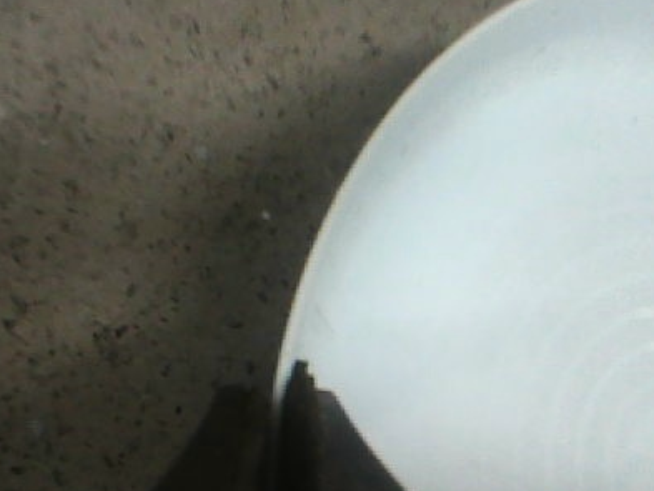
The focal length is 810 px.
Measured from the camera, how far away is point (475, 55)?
0.17 m

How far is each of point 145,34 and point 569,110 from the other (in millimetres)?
98

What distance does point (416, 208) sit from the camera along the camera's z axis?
171mm

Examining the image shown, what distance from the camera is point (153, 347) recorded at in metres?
0.17

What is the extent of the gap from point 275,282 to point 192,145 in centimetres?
3.7

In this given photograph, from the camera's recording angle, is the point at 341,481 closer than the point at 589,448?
Yes

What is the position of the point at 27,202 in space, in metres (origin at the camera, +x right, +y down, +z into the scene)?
(-0.063, -0.009, 0.170)

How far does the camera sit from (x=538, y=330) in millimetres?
173

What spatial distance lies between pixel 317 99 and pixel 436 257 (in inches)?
2.26

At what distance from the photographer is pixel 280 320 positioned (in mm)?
186

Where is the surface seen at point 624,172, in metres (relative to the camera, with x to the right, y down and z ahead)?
(0.065, -0.016, 0.185)

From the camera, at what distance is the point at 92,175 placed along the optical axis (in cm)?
17.7

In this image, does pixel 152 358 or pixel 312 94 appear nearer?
pixel 152 358

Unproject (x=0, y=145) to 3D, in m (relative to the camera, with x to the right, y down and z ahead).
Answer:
(-0.069, -0.021, 0.171)

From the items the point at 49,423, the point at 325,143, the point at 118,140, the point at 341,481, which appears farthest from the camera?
the point at 325,143

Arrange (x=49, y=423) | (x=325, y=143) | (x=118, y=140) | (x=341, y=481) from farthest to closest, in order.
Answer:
(x=325, y=143)
(x=118, y=140)
(x=49, y=423)
(x=341, y=481)

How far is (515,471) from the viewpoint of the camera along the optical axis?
0.17 m

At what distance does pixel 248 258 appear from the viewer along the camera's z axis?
18.7cm

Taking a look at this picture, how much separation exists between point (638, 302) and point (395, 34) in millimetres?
93

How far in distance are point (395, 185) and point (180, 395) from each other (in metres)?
0.06

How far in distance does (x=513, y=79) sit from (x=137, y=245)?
8.8 centimetres

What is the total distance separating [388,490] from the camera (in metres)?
0.09
